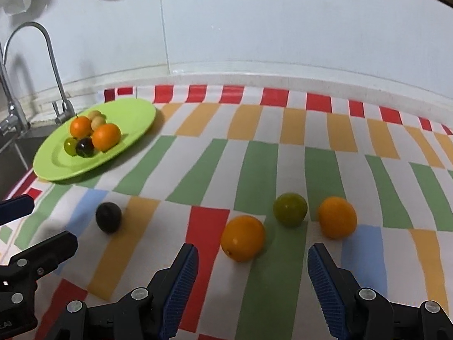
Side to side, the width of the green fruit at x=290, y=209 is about 3 centimetres.
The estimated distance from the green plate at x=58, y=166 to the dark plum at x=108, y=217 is 17 centimetres.
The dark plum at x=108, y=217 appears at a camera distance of 18 centimetres.
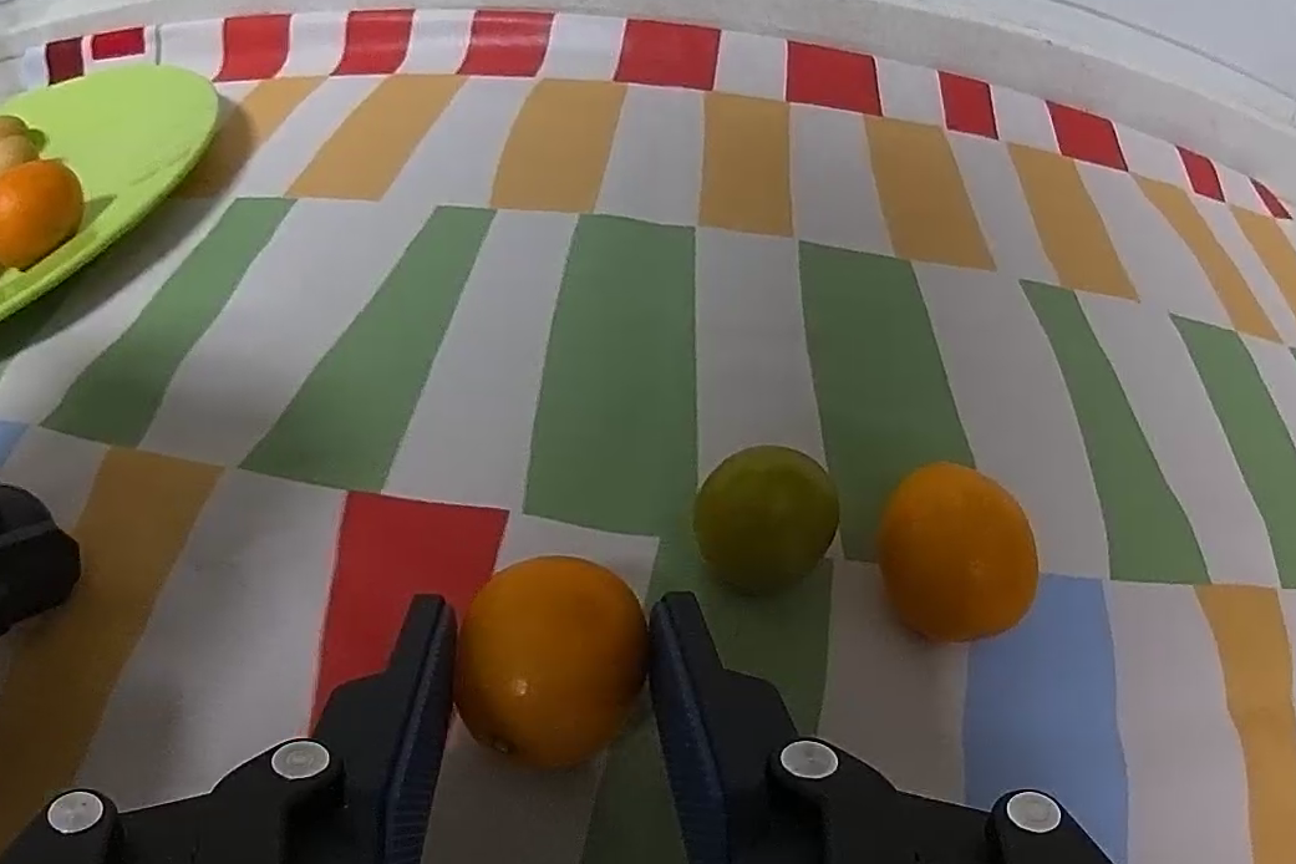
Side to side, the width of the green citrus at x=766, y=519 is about 3 centimetres.
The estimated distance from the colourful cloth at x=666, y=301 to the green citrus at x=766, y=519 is 9 centimetres.
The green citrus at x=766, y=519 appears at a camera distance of 14 centimetres.
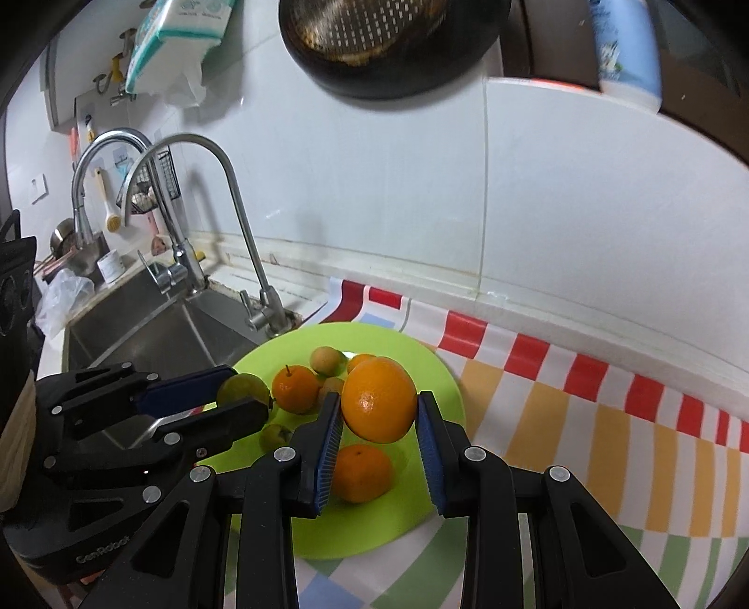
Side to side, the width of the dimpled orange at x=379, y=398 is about 3 centimetres.
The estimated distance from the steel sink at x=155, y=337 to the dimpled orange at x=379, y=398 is 48 centimetres.
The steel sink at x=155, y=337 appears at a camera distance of 39 centimetres.
